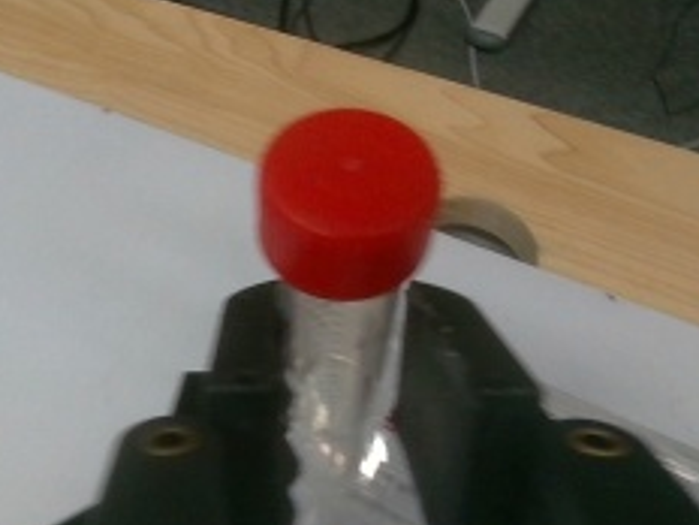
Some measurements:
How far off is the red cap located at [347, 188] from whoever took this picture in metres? 0.06
